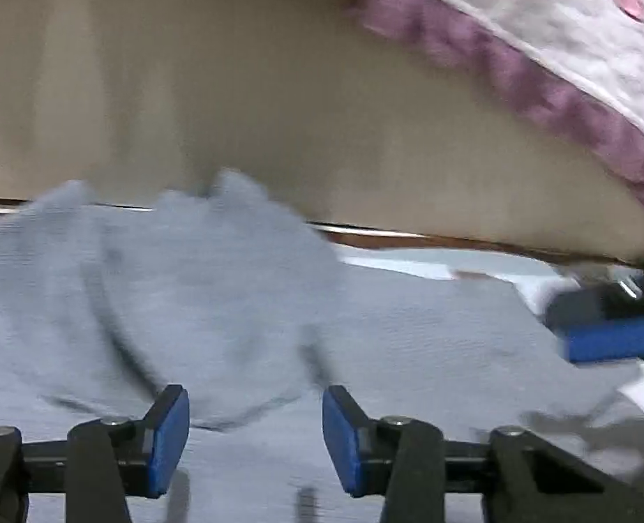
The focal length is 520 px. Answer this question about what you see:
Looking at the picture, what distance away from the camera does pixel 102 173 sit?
0.35m

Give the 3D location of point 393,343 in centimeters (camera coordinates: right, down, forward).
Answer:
(4.6, 5.1, 32.3)

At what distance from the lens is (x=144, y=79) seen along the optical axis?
1.061 feet

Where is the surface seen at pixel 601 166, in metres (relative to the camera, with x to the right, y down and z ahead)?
(0.308, -0.104, 0.506)

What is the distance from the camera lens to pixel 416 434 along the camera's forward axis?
9.9 cm

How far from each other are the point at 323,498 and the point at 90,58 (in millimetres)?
296

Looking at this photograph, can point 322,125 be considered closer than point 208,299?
No

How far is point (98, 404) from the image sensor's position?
8.38 inches

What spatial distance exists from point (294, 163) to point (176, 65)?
0.393 ft

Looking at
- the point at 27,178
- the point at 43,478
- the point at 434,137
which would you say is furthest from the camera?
the point at 434,137

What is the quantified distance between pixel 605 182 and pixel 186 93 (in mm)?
453

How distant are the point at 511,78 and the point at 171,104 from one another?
268mm

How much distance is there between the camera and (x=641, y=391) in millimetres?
380

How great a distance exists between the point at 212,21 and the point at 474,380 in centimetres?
28.7

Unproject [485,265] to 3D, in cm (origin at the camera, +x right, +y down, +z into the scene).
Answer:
(15.6, 0.3, 48.2)

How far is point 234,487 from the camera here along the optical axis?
198 mm

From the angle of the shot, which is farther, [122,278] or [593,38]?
[593,38]

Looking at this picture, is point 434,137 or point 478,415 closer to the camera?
point 478,415

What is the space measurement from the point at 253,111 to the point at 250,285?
0.13 metres

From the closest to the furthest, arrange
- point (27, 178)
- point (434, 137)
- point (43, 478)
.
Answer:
point (43, 478) < point (27, 178) < point (434, 137)

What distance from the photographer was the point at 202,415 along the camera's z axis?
0.22 meters

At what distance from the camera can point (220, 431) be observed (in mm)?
221

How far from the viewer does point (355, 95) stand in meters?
0.38
